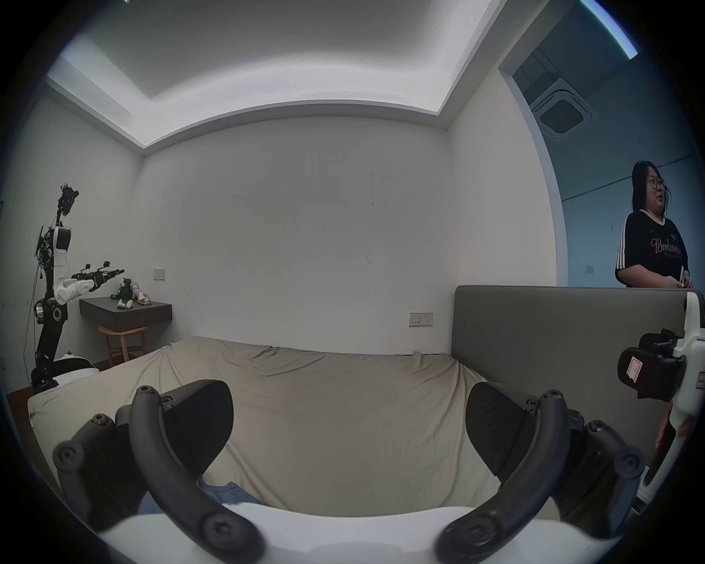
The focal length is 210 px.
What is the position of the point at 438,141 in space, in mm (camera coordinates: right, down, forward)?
(733, -1202, 1417)

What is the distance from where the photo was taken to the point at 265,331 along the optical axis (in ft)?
4.503

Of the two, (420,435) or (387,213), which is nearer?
(420,435)

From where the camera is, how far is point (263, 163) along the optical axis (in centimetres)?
136.3

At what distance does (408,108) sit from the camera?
1251 millimetres

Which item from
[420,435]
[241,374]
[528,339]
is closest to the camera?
[420,435]

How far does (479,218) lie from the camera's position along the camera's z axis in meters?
1.145

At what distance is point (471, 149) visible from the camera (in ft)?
3.694

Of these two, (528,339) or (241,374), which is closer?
(528,339)

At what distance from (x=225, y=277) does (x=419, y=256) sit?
1.422m

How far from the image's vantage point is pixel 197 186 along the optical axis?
4.394 feet

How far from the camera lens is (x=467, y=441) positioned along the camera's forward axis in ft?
1.553

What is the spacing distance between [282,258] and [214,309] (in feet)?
2.221

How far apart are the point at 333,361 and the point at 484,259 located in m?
1.125

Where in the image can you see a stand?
(54, 289)

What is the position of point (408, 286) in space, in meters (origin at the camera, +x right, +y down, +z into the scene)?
(0.385, 0.028, 1.410)

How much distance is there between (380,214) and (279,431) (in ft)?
4.458

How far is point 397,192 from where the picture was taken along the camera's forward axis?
4.606 feet
